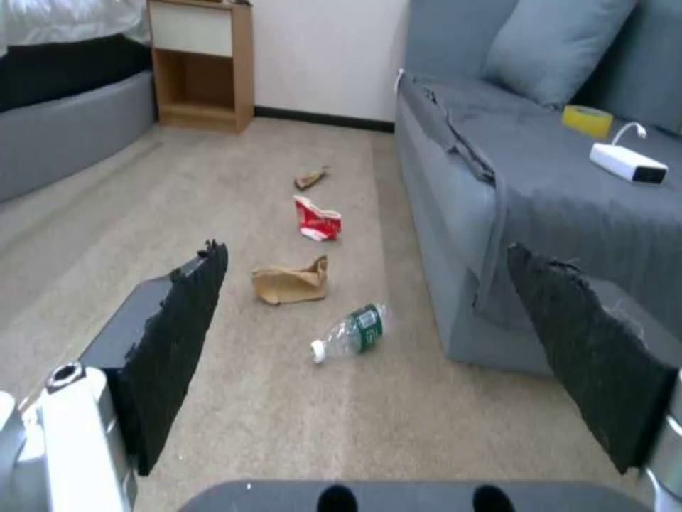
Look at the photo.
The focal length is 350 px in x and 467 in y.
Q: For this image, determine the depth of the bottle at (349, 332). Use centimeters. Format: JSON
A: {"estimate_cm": 71.6}
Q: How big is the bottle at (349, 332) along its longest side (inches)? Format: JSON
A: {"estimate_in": 6.3}
